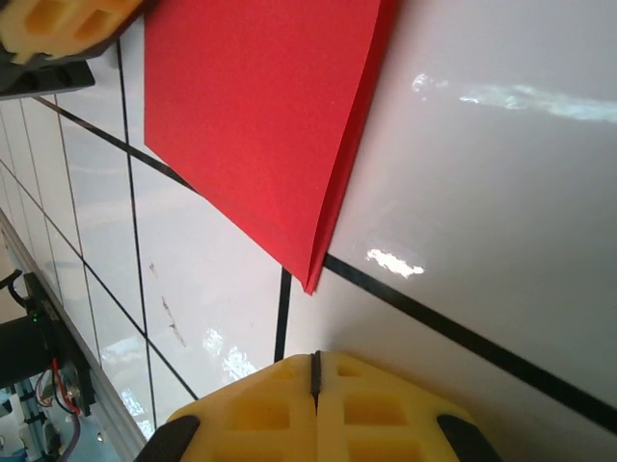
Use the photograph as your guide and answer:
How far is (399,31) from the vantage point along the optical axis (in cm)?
6.3

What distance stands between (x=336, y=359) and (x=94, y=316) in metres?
0.255

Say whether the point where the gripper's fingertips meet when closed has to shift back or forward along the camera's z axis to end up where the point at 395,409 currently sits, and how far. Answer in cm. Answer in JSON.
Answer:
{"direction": "back", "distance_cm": 2.4}

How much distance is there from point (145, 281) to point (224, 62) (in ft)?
0.398

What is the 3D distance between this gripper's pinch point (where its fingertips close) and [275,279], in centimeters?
2.7

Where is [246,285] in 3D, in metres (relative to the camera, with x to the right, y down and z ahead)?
(-0.019, 0.015, 0.116)

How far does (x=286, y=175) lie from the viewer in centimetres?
9.0

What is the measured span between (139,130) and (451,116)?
0.124m

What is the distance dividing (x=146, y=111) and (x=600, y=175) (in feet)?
0.438

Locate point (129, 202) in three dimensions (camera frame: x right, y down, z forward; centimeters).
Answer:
(-8.0, -1.5, 17.1)

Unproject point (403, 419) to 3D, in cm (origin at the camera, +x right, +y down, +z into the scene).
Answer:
(1.6, 3.2, 6.5)

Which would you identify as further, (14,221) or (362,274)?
(14,221)

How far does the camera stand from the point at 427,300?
72 mm

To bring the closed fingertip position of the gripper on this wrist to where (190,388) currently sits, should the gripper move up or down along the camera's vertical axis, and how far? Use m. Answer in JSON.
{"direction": "down", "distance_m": 0.035}

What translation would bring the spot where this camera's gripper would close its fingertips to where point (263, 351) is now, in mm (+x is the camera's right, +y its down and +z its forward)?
(-16, 2, 26)

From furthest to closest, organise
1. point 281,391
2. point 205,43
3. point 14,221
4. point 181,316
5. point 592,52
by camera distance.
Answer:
point 14,221 > point 181,316 > point 205,43 > point 281,391 > point 592,52

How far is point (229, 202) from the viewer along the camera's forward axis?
0.364ft

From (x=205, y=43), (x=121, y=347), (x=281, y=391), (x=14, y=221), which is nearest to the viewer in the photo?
(x=281, y=391)

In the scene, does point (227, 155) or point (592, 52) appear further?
point (227, 155)

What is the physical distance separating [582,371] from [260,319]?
8.1 cm

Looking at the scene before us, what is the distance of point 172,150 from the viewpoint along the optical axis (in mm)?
128

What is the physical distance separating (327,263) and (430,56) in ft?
0.156

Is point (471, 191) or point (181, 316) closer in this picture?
point (471, 191)

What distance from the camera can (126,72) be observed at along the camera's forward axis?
14.1 centimetres

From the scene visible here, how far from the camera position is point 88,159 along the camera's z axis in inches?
7.85

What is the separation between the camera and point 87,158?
0.657 ft

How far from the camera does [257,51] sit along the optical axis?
3.42 inches
